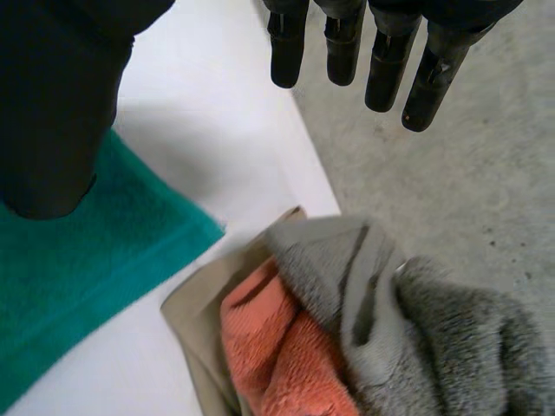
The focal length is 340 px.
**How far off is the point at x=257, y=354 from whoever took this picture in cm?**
I'd say 17.4 centimeters.

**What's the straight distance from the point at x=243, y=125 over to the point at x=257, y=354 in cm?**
Somewhere around 25.1 centimeters.

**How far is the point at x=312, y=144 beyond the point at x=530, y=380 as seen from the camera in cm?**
The point at x=312, y=144 is farther by 44.0 centimeters.

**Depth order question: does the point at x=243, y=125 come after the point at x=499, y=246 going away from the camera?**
No

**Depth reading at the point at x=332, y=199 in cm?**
Maybe 58.1 centimeters.

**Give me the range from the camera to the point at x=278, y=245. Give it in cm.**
20.3 centimeters from the camera.

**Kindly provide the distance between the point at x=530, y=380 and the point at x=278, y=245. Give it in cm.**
About 13.0 centimeters.

